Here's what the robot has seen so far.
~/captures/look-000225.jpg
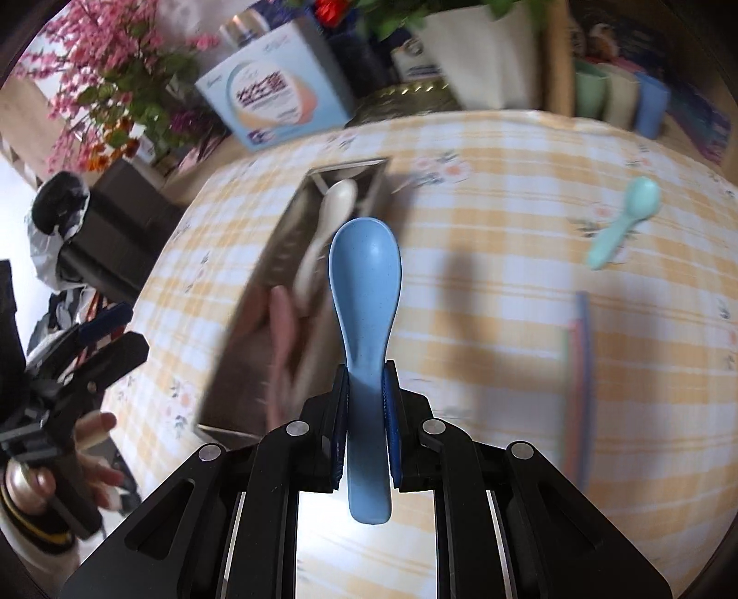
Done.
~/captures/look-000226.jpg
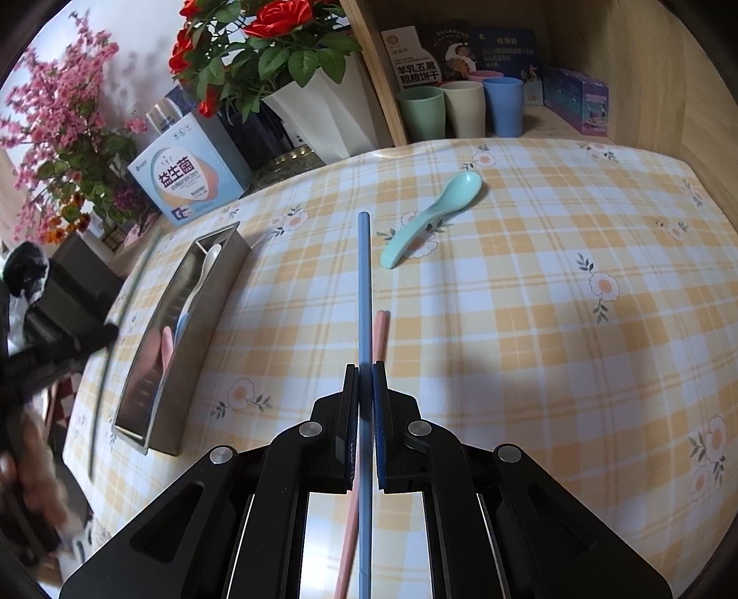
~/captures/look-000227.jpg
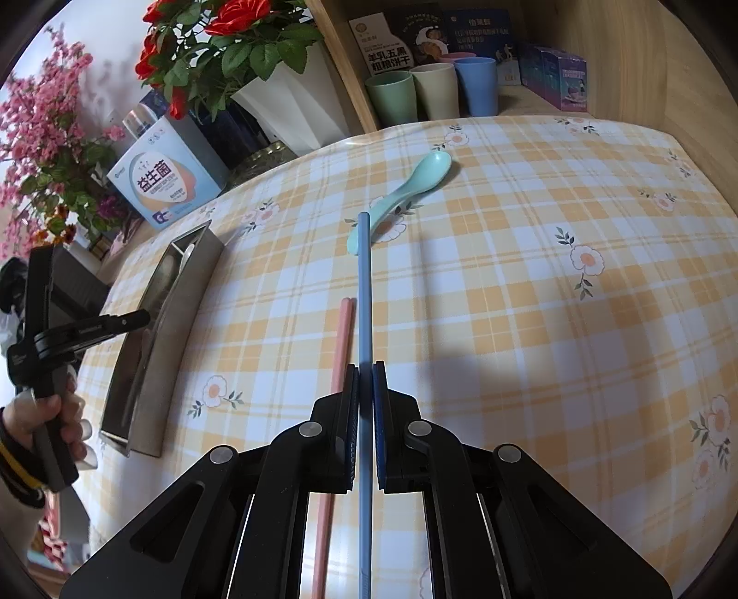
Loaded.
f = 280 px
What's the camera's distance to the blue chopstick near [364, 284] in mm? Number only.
152
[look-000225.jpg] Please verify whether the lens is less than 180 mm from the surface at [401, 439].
yes
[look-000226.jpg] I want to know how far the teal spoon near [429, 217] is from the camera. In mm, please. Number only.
251
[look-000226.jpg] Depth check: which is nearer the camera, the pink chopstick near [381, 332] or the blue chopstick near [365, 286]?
blue chopstick
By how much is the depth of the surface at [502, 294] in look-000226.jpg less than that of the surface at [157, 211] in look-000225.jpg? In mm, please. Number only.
405
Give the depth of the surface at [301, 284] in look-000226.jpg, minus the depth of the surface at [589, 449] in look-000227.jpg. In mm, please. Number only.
171
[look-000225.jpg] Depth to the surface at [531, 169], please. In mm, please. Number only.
233
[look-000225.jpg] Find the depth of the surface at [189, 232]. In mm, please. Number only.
432
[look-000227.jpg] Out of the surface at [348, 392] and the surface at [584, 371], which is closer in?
surface at [348, 392]
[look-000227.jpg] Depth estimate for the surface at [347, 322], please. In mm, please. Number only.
207
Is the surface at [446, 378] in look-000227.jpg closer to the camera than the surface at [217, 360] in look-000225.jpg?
yes
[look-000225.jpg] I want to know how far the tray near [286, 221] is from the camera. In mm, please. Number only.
262
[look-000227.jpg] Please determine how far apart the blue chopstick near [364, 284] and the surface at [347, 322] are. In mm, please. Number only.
61
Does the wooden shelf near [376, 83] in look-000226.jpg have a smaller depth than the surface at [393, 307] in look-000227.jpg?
no
